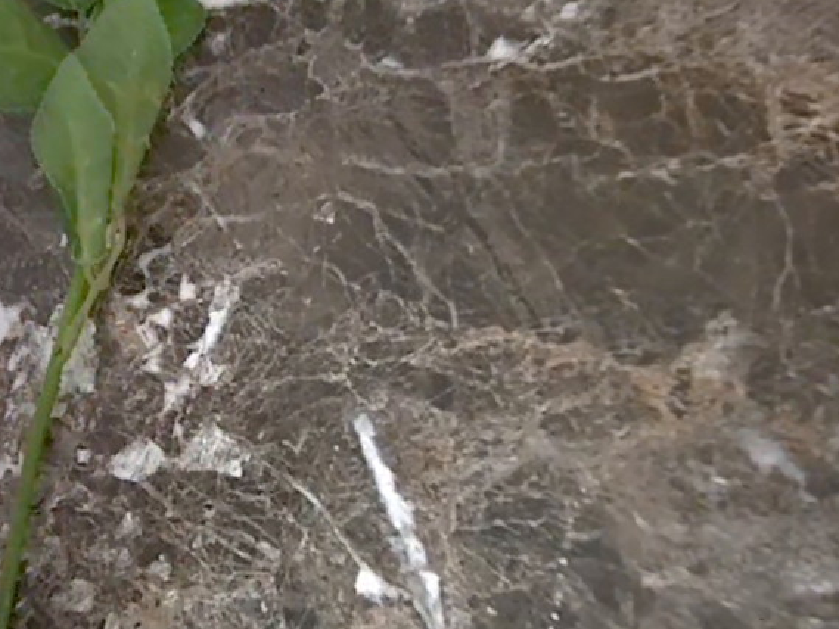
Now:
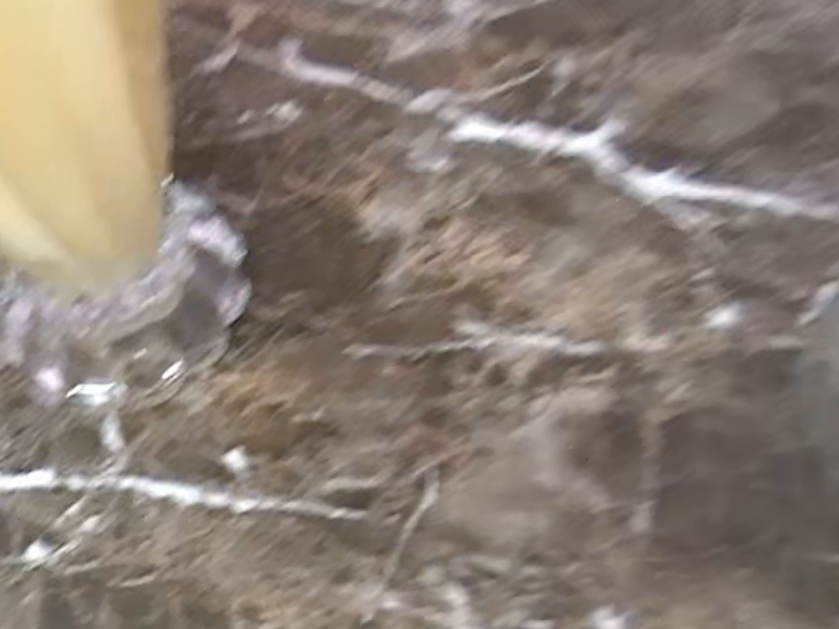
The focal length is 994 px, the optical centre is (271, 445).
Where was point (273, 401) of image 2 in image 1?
out of view
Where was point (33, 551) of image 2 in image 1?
[498, 48]
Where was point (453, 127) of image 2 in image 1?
out of view
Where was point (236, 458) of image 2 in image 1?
out of view
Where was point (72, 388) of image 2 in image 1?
out of view
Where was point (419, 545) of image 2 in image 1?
out of view
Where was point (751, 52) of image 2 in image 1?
out of view
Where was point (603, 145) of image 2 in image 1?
out of view
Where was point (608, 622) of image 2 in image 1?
out of view
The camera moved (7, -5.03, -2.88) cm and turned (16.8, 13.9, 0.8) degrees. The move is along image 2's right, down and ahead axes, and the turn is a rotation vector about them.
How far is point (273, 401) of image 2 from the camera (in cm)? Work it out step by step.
Match in image 1: out of view, so can't triangulate
Estimated depth ~ 33.8 cm
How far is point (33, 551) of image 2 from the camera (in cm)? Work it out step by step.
Match in image 1: (498, 48)
Lens distortion: small, but non-square pixels can throw off triangulation
Estimated depth ~ 32.8 cm
